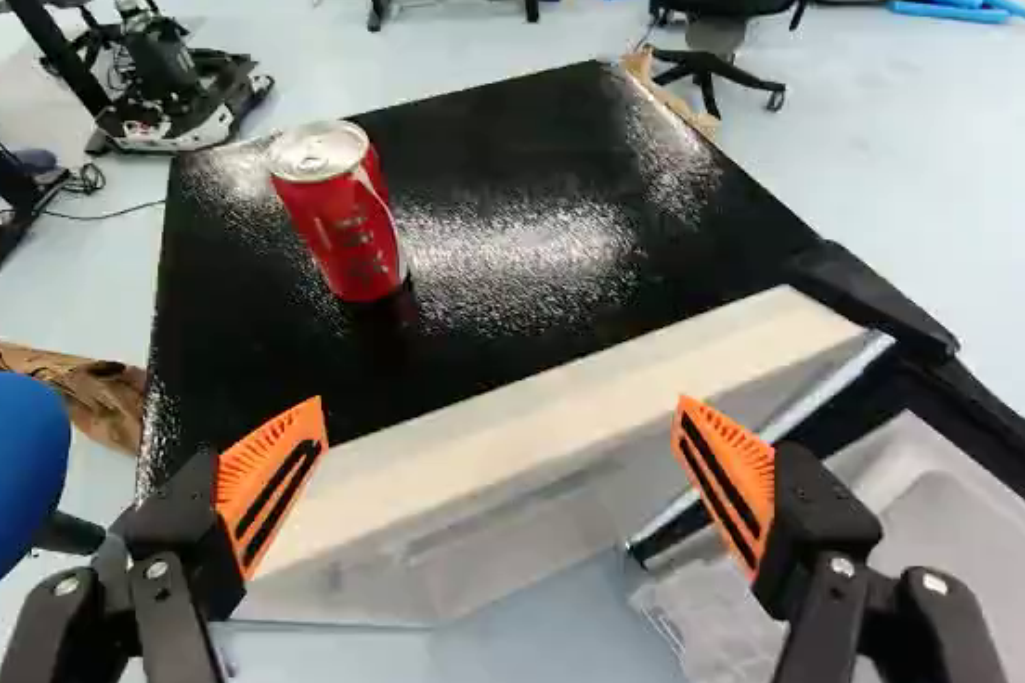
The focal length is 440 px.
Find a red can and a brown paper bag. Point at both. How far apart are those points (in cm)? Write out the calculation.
Red can: pixel (325, 175), depth ≈ 22.7 cm
Brown paper bag: pixel (99, 388), depth ≈ 86.7 cm
Gap in the image plane ≈ 73.4 cm
Depth gap = 86.7 - 22.7 = 64.0 cm
Distance = √(gap in the image plane² + depth gap²) = √(73.4² + 64.0²) = 97.4 cm
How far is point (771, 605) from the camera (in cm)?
11.7
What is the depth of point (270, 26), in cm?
252.5
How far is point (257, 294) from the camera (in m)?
0.321
